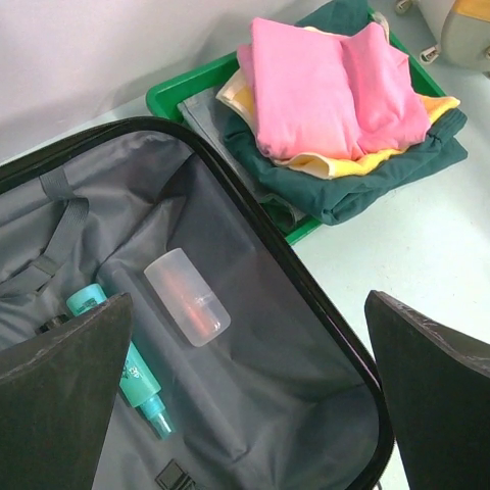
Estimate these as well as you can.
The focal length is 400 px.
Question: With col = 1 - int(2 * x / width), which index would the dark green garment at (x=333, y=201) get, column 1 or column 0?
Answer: column 0

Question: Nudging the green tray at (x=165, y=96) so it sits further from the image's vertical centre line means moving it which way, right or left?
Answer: left

